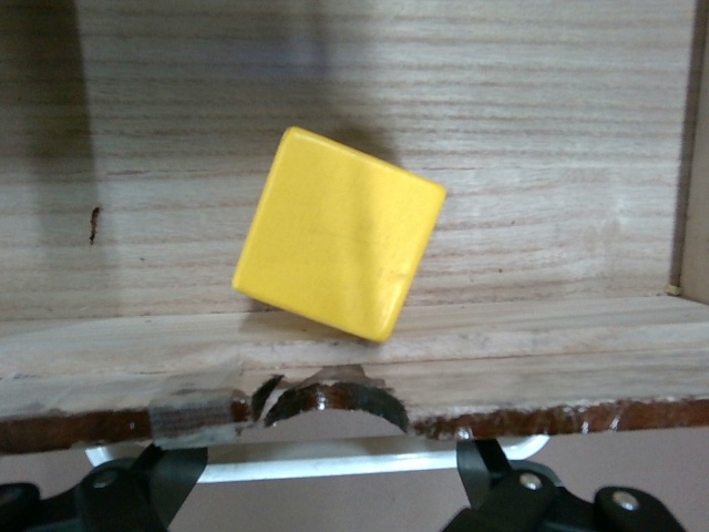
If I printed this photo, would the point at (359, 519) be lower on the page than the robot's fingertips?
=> yes
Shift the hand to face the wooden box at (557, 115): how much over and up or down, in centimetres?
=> right 9.0 / up 12.3
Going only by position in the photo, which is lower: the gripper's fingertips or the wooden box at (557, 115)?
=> the gripper's fingertips
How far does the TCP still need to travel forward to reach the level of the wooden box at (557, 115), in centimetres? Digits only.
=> 1.6
